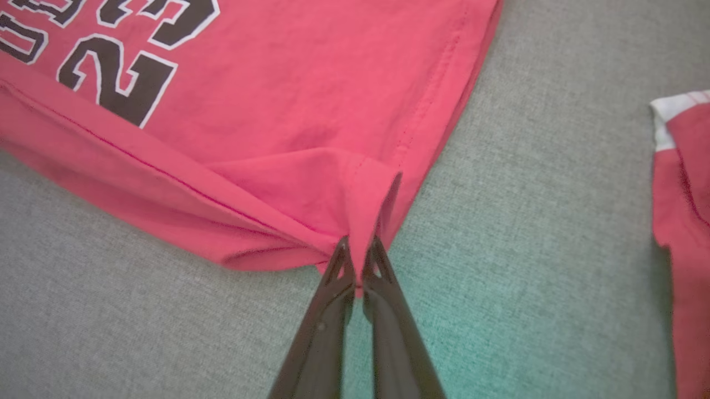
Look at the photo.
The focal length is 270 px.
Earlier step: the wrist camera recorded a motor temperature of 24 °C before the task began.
- distance camera the garment located at x=277, y=83
Measure in mm.
- It's about 137 mm away.
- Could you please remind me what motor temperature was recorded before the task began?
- The recorded motor temperature was 24 °C.
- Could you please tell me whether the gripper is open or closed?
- The gripper is closed, with its tips pinching the fabric.
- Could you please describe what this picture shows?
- A gripper is pinching the edge of a pinkish-red piece of fabric with dark, white-outlined lettering on a grey surface, with another reddish piece of fabric with a white edge at the right.
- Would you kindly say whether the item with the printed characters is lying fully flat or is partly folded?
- Partly folded over
